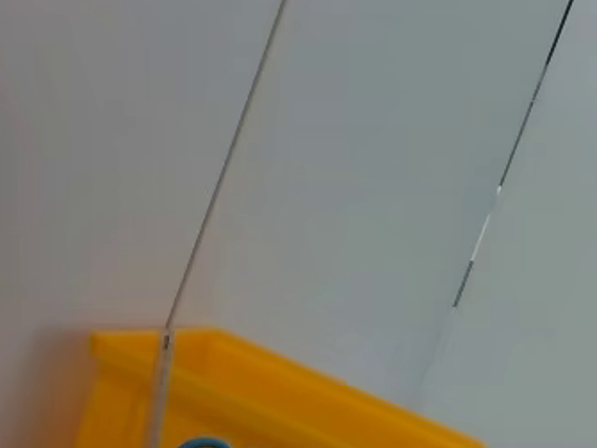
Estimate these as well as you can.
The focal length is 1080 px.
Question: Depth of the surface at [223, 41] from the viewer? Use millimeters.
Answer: Approx. 581 millimeters

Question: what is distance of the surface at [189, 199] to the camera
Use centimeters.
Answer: Approx. 60.2 centimeters

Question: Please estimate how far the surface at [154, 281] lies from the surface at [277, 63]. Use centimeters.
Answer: Approx. 14.3 centimeters

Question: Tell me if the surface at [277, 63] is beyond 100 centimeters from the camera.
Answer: No

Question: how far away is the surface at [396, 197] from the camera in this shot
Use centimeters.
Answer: Approx. 80.5 centimeters

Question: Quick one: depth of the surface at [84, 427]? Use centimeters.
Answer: Approx. 53.9 centimeters

